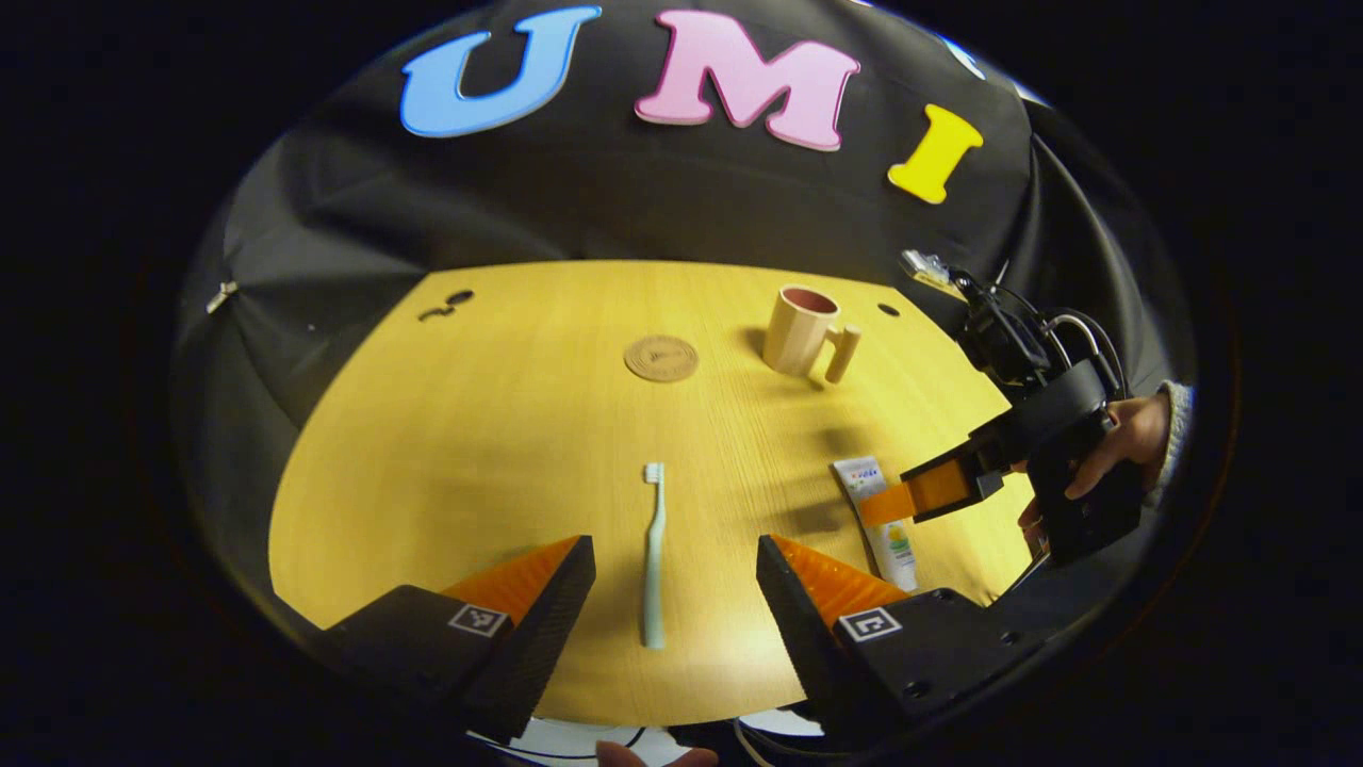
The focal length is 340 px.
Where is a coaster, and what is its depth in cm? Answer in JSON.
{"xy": [660, 358], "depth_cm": 43.6}
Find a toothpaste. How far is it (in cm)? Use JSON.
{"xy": [858, 470], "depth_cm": 30.3}
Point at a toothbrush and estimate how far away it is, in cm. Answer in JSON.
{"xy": [655, 640], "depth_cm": 17.8}
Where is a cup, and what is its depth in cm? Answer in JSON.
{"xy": [806, 312], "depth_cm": 33.9}
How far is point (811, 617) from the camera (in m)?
0.074
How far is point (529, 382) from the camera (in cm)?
37.9
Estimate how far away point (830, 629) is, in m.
0.066
